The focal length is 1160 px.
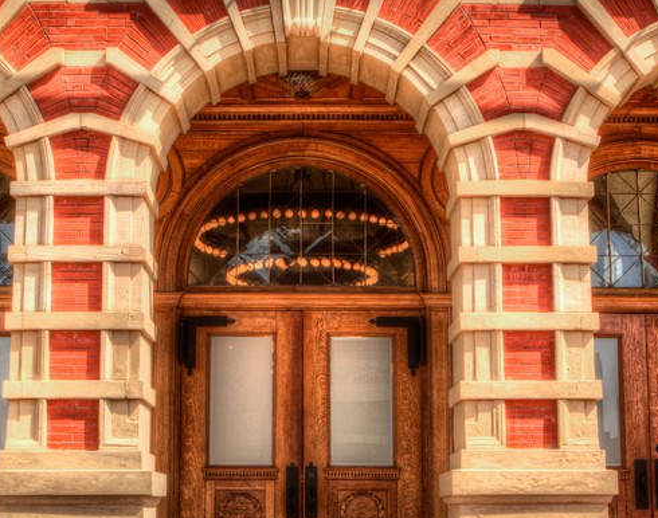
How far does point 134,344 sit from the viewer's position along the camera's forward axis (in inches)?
323

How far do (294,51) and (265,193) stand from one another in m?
2.48

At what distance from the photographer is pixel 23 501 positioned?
795 centimetres

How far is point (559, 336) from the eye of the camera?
8.08 m

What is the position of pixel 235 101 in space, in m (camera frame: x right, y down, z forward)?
(-0.86, -1.46, 10.87)

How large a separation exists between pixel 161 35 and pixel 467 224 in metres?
2.64

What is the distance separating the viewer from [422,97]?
855cm

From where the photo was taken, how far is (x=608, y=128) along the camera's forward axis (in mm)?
10944

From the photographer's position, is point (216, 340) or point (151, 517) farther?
point (216, 340)

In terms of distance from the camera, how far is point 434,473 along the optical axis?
409 inches

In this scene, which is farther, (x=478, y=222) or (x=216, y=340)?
(x=216, y=340)

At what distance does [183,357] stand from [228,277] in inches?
34.6

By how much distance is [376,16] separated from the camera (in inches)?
338

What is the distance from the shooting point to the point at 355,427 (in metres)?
10.7

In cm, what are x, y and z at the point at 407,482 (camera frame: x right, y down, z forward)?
(72, 204, 1048)

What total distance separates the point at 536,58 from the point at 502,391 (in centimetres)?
248

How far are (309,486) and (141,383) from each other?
9.28 ft

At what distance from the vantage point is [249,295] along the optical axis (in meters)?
10.8

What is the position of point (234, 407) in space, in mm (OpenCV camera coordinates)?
(-873, 1372, 10716)

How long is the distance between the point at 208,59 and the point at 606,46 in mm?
2945

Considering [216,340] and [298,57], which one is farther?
[216,340]
